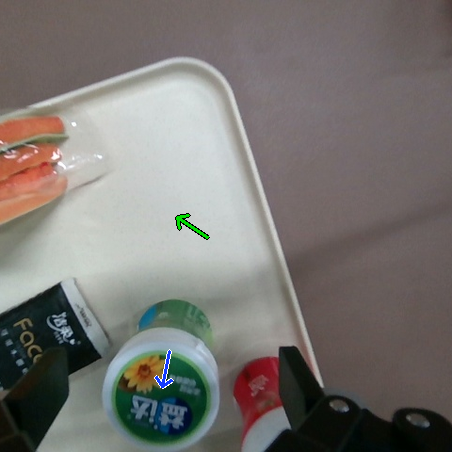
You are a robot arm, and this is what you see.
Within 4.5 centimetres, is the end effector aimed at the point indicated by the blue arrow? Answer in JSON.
{"estimate": true}
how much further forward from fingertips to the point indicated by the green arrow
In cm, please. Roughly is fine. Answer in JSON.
{"estimate_cm": 10}
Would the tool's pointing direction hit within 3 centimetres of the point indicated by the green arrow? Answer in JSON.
{"estimate": false}
